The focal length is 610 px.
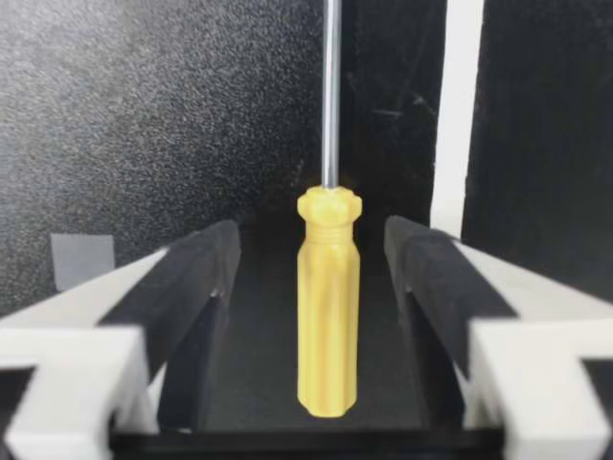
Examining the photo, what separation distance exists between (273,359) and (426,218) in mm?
63

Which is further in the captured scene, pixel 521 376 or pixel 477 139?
pixel 477 139

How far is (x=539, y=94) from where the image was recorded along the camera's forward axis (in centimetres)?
16.1

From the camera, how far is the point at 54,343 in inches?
2.69

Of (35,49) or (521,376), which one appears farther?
(35,49)

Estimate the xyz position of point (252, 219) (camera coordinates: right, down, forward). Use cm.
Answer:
(-1.5, -0.6, 17.4)

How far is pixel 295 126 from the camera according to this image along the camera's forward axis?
16.6 centimetres

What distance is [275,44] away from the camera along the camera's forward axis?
0.160 metres

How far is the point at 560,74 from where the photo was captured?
16.0 centimetres

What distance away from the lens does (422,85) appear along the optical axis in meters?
0.162

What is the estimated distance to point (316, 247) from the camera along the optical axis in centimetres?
14.8

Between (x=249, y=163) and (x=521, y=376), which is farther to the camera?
(x=249, y=163)

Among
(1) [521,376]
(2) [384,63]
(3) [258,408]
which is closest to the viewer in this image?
(1) [521,376]

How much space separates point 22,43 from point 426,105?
10.9cm

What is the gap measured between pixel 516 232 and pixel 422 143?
1.48 inches

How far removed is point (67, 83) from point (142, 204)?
3.8 cm

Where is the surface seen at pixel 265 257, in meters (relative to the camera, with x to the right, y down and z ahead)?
(-0.011, 0.005, 0.177)

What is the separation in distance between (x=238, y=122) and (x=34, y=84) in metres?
0.056

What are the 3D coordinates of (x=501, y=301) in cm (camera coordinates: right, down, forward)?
(2.5, 0.8, 7.6)

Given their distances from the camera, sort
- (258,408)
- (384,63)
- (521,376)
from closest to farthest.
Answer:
1. (521,376)
2. (384,63)
3. (258,408)

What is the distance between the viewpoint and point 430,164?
0.168 m

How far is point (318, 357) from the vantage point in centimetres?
15.6

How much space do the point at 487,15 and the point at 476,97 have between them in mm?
20
